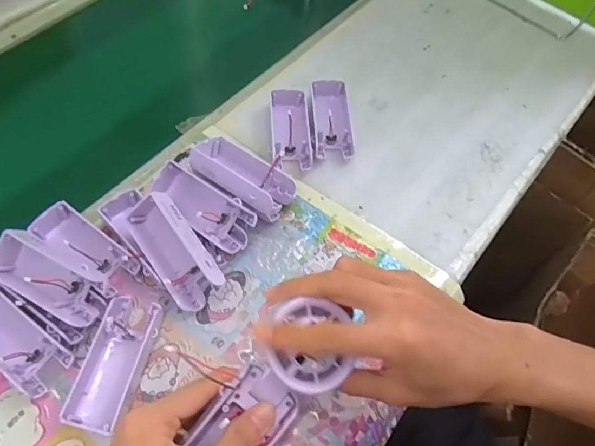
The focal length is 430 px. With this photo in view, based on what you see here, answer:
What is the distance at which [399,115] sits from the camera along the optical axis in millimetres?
540

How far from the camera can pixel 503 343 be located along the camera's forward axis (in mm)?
276

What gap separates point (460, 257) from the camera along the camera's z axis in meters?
0.457

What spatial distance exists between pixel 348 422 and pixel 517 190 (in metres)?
0.322

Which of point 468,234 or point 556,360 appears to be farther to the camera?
point 468,234

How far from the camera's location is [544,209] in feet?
2.529

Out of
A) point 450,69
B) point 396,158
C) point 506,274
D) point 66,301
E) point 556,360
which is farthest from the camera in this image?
point 506,274

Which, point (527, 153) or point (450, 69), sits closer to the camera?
point (527, 153)

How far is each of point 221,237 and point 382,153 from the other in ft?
0.725

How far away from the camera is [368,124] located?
530mm

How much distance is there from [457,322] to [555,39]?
55.7 cm

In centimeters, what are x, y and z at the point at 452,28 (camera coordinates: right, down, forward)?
(22.2, -28.0, 63.5)

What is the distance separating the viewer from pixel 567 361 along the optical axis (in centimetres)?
27.7

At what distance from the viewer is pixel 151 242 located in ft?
1.343

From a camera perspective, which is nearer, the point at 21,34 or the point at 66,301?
the point at 66,301

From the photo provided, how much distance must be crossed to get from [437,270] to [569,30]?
45.3cm

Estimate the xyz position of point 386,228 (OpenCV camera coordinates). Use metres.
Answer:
(0.094, 0.005, 0.465)

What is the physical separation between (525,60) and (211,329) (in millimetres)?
543

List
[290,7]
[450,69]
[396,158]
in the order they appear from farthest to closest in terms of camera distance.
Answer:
[290,7] > [450,69] > [396,158]

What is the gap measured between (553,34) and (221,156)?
524 millimetres

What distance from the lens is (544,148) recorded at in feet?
1.745

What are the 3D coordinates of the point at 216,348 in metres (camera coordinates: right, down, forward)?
(-0.074, 0.113, 0.387)

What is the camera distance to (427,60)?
0.592 metres
